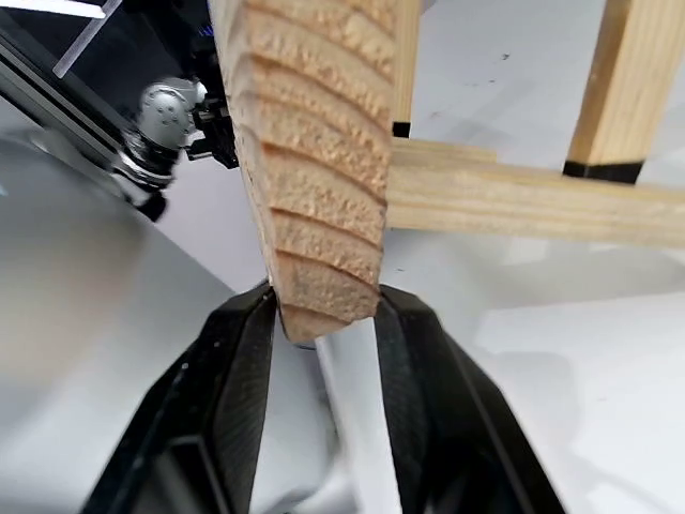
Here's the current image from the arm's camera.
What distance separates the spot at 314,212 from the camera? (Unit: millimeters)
75 mm
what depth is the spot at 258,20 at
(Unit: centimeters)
6.2 cm
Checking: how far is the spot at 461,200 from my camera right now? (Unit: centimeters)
12.2 cm
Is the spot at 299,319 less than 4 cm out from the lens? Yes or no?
no
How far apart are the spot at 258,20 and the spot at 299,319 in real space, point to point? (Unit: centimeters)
6.6 cm
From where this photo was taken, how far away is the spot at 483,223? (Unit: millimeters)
126 mm
